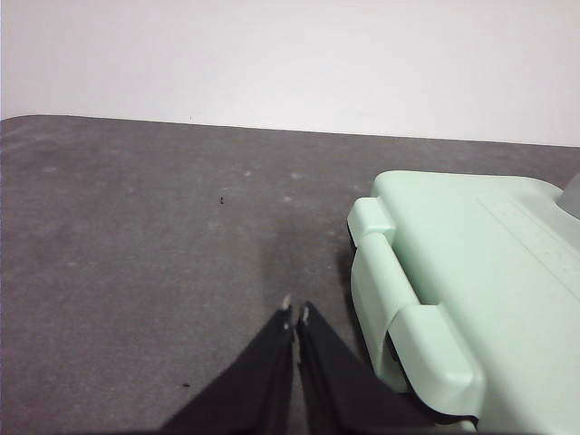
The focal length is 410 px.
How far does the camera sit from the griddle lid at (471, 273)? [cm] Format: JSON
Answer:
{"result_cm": 23}
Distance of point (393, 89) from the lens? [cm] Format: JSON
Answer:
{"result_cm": 69}
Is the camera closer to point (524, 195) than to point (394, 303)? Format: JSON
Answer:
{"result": false}
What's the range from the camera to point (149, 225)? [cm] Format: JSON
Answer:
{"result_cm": 40}
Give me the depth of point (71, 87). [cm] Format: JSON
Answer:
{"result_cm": 64}
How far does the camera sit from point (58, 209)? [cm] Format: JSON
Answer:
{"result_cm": 41}
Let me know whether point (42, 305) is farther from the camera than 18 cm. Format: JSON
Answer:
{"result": true}
